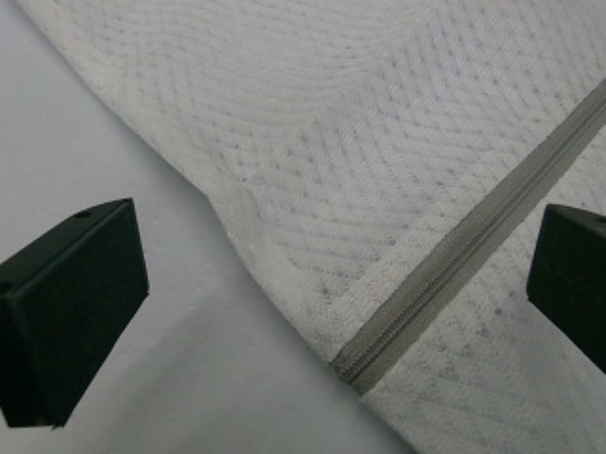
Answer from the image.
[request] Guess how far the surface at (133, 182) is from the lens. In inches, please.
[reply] 5.7 in.
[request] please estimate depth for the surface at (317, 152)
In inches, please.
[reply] 5.8 in.
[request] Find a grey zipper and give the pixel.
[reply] (514, 203)
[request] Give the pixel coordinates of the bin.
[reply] I'd need a view that shows the bin, and this one doesn't.
